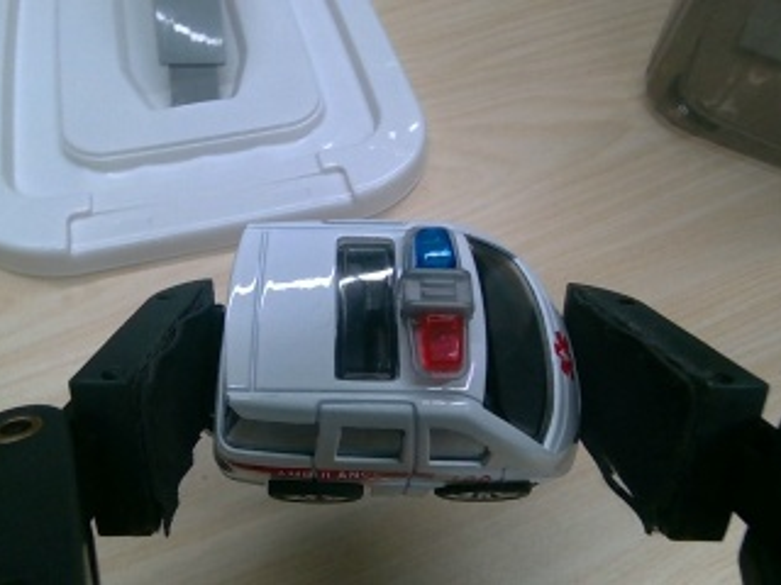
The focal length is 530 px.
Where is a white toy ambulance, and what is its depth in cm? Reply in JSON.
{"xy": [399, 383], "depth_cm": 7.4}
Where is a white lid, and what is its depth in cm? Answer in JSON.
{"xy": [108, 179], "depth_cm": 18.6}
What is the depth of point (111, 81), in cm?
20.4
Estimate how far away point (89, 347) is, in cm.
16.0
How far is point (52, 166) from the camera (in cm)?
18.8
